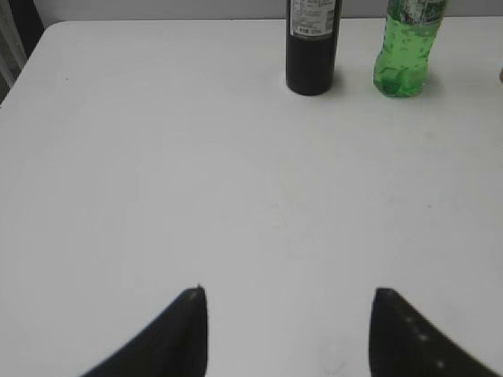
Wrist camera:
Depth-wise, along the approach, the green bottle at pixel x=406, y=50 lies in front of the fingers by 41.8 centimetres.
With the gripper as reference, the green bottle at pixel x=406, y=50 sits to the right.
Along the gripper's pointing direction, the wine bottle at pixel x=311, y=44 lies ahead of the fingertips by 41.4 centimetres.
